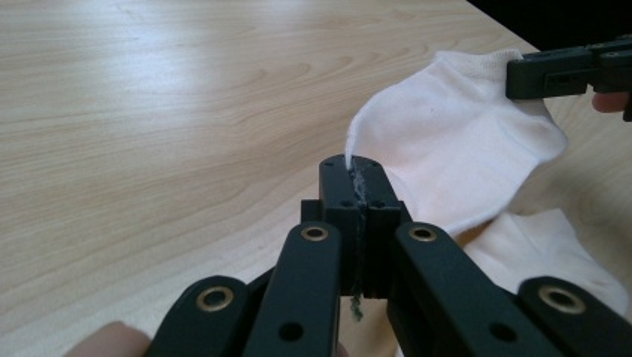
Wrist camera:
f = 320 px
Along the viewing direction, how far away is the spot at pixel column 562, row 125?
Roughly 33.3 centimetres.

Along the viewing direction, how far away is the spot at pixel column 453, row 18?
Roughly 44.6 centimetres.

Along the viewing direction, how far away is the spot at pixel column 108, row 49?
Roughly 21.6 centimetres.

Along the viewing direction, how far away is the spot at pixel column 32, row 115?
Roughly 16.9 centimetres.

